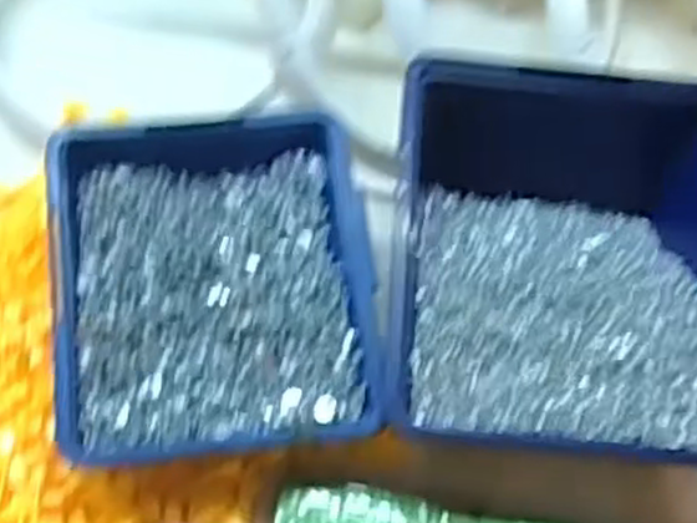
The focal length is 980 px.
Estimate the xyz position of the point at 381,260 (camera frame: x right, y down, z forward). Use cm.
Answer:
(1.3, 0.0, 38.6)

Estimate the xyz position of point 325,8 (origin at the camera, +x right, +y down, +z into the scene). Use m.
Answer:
(-0.011, -0.122, 0.474)

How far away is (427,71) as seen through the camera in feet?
1.356

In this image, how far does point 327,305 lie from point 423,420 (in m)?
0.060

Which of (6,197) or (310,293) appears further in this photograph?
(6,197)

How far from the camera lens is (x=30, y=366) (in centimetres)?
39.0

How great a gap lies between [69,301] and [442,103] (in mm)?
203

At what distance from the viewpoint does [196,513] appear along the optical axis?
1.226ft

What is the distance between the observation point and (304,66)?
442 mm

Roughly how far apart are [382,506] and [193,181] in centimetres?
15.5

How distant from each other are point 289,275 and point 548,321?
0.104 m

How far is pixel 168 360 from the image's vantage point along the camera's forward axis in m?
0.376

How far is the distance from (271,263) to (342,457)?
0.084 metres

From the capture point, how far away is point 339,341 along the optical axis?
1.256 feet

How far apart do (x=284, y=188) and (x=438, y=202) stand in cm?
7.9

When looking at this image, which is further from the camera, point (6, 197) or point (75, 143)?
point (6, 197)

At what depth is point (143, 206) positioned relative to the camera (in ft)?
1.323

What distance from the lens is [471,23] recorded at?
53.9 cm

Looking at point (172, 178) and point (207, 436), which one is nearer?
point (207, 436)

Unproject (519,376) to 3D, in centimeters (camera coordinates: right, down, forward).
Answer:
(6.5, 4.4, 37.6)

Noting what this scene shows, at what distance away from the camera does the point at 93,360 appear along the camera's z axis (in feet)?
1.197
